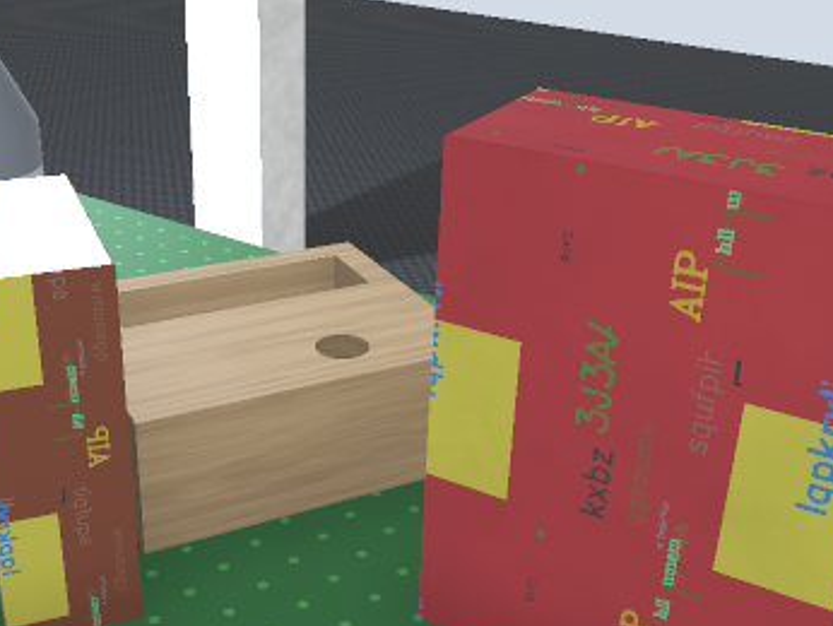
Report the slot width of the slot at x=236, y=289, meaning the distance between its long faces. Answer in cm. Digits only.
4.1
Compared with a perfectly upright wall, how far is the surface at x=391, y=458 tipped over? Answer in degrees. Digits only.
0
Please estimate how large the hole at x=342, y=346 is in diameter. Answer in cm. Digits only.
2.5
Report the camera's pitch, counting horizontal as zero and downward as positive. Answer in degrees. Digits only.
25
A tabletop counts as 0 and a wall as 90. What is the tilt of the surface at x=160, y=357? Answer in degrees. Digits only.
0
